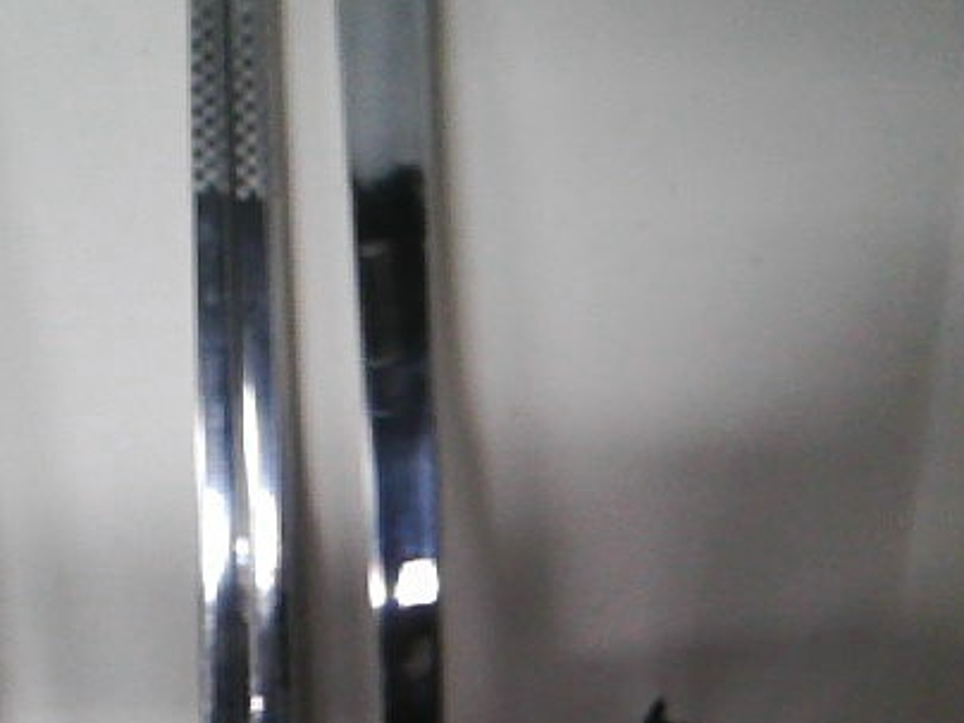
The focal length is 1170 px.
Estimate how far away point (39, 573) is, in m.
0.135
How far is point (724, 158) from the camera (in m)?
0.117
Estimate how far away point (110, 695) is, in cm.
13.8
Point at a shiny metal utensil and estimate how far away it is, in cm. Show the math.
Position in the image: (254, 440)
Opposite edges: (198, 421), (291, 419)
Apparent span = √((291 − 198)² + (421 − 419)²) = 93 px
True span ≈ 1.0 cm
Distance from the camera = focal length × true span ÷ apparent span = 1170 × 1.0 ÷ 93 = 12.6 cm
